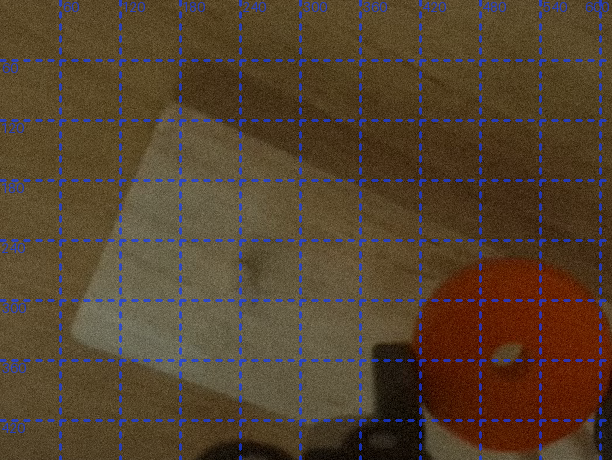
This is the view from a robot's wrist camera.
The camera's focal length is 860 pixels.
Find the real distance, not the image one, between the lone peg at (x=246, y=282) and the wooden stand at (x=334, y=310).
2 cm
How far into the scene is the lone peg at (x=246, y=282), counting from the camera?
I'd estimate 19 cm.
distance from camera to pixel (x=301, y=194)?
18 cm, roughly.
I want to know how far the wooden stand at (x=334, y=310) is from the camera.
About 19 cm from the camera.
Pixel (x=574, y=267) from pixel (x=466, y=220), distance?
It comes to 3 cm.
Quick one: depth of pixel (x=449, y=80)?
Roughly 18 cm from the viewpoint.
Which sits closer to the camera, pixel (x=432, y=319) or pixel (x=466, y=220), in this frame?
Pixel (x=432, y=319) is nearer the lens.
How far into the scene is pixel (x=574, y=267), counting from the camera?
The depth is 20 cm.
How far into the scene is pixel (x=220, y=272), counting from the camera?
It's 18 cm away.
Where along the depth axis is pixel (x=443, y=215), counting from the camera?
Roughly 19 cm.
